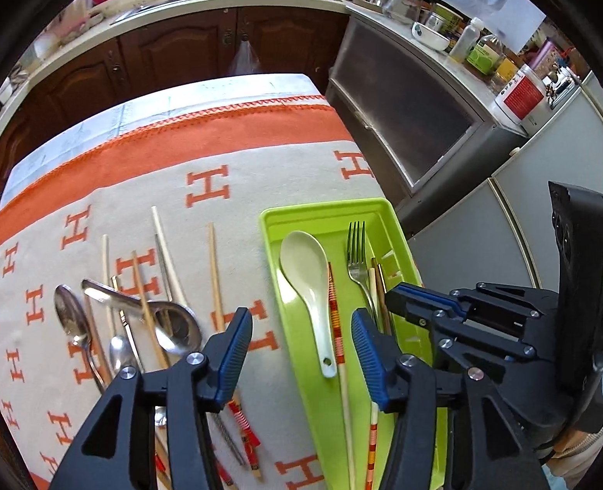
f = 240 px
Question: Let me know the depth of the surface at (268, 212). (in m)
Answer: Approximately 0.178 meters

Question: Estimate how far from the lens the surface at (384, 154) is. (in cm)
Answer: Approximately 65.7 centimeters

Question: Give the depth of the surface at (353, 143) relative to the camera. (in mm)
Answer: Approximately 295 millimeters

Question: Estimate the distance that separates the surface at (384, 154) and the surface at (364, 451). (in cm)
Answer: Approximately 71.5 centimeters

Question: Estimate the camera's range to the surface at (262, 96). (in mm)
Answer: Approximately 309 millimeters

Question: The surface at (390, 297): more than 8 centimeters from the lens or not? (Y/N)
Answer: Y

